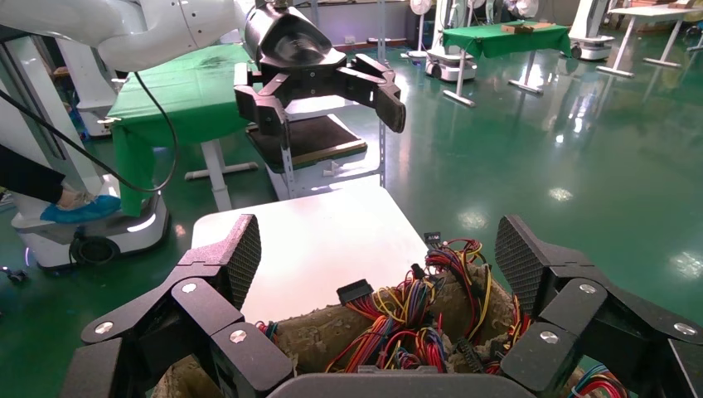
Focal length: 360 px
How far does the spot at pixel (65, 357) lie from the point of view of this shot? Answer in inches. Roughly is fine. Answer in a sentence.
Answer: The camera sees the spot at pixel (65, 357) at a depth of 57 inches.
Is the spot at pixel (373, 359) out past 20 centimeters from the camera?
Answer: Yes
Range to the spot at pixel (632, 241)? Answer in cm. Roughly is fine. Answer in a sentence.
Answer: In camera coordinates, the spot at pixel (632, 241) has a depth of 172 centimeters.
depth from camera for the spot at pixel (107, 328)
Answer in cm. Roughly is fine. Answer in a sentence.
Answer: Along the camera's viewing axis, the spot at pixel (107, 328) is 9 centimeters out.
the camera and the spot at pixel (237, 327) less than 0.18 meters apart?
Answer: Yes
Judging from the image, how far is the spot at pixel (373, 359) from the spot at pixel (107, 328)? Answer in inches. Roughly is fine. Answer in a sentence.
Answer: The actual distance between the spot at pixel (373, 359) and the spot at pixel (107, 328) is close to 13 inches.
